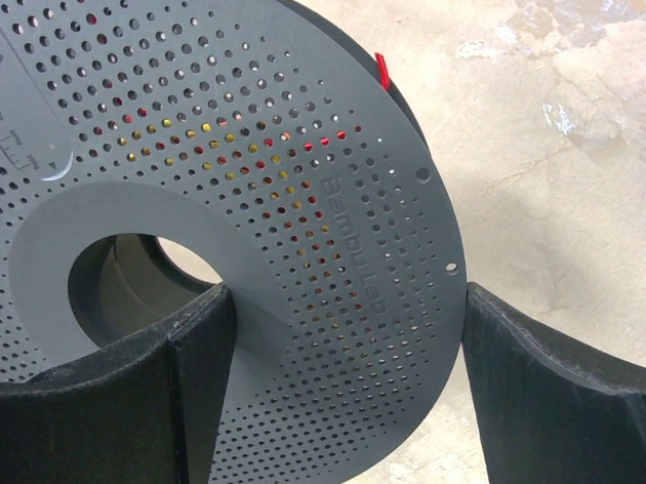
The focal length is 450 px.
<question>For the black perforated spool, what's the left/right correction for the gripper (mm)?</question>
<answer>43 to the left</answer>
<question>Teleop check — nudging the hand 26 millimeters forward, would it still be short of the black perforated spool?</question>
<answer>No</answer>
